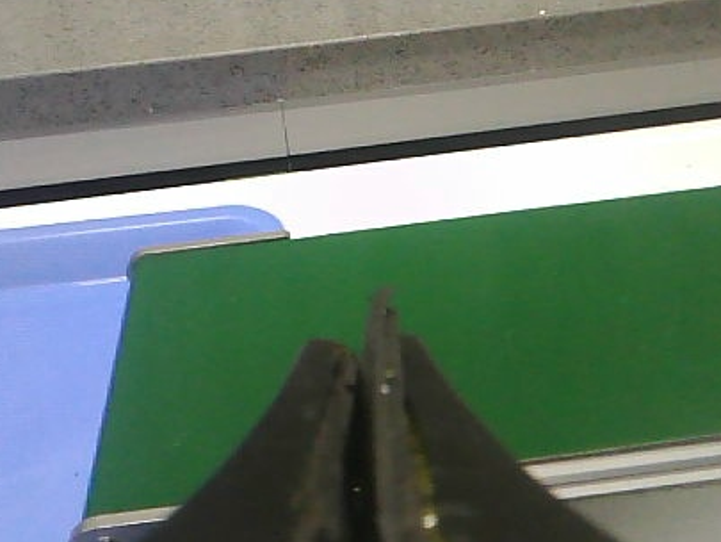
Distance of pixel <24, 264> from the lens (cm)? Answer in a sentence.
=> From the lens, pixel <24, 264> is about 52.0 centimeters away.
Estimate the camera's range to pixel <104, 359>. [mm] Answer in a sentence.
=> The estimated depth of pixel <104, 359> from the camera is 474 millimeters.
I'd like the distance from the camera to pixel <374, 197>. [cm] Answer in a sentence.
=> The z-distance from the camera to pixel <374, 197> is 58.0 centimeters.
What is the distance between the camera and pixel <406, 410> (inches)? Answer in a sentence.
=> Pixel <406, 410> sits 3.5 inches from the camera.
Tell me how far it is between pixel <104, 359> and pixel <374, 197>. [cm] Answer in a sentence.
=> Pixel <104, 359> and pixel <374, 197> sit about 20.5 centimeters from each other.
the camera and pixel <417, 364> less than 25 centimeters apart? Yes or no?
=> yes
